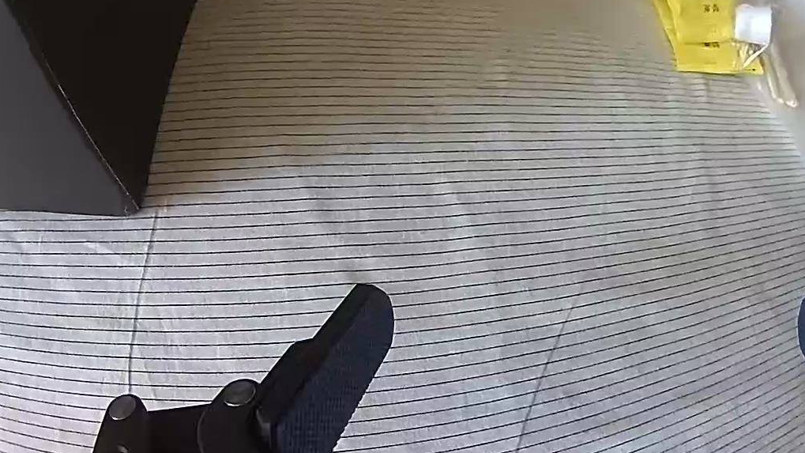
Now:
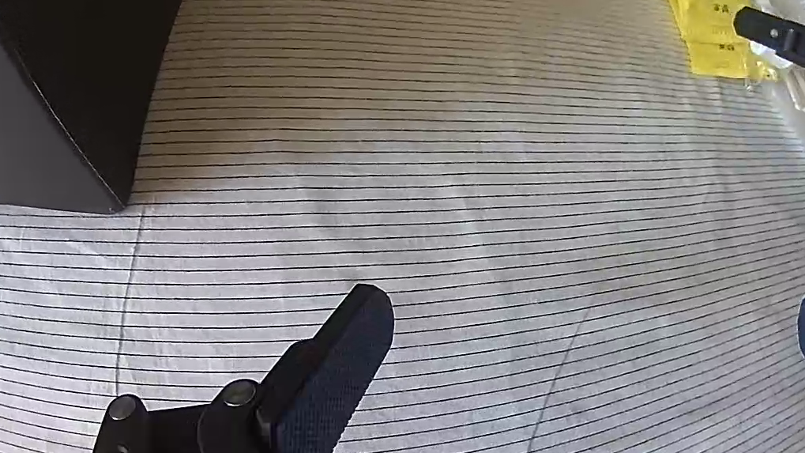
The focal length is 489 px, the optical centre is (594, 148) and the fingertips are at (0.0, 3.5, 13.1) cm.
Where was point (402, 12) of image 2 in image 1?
[393, 24]
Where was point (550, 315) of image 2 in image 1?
[540, 303]
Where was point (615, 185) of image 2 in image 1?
[602, 179]
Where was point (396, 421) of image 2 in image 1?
[391, 404]
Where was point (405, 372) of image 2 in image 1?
[400, 357]
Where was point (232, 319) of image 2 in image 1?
[240, 309]
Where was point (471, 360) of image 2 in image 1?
[463, 345]
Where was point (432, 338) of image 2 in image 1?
[425, 324]
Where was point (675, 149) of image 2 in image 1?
[661, 143]
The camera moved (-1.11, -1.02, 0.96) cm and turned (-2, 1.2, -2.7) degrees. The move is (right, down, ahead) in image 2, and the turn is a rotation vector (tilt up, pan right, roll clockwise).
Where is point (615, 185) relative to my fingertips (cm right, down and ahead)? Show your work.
Same point in image 1: (602, 179)
Lens distortion: small
Without the rotation = (602, 179) rotated by (2, -1.2, 2.7) degrees = (591, 162)
Shift in x = 591 − 615 = -24 px
Pixels from centre = 591 − 594 = -3 px
Depth = (focal length × move right − pixels from centre × move ahead) / shift = (489 × (-1.11) − (-3) × 0.96) / (-24) = (-542.79 − (-2.88)) / (-24) = -539.91 / (-24) = 22.5 cm
Right of the camera = (x − centre x) × depth / focal length = (615 − 594) × 22.5 / 489 = 1.0 cm
Down from the camera = (y − centre y) × depth / focal length = (185 − 148) × 22.5 / 489 = 1.7 cm
Offset = (right, down, depth) − fingertips = (1.0, 1.7, 22.5) − (0.0, 3.5, 13.1) = (1.0, -1.8, 9.4) cm
Is that point where the fingertips would close? no
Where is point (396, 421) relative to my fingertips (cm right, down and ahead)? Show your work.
Same point in image 1: (391, 404)
Lens distortion: too large to triangulate
Depth ≈ 13.2 cm
Right of the camera ≈ -6.5 cm
Down from the camera ≈ 8.9 cm
Offset = (right, down, depth) − fingertips = (-6.5, 8.9, 13.2) − (0.0, 3.5, 13.1) = (-6.5, 5.4, 0.1) cm
Is that point where the fingertips would close? no
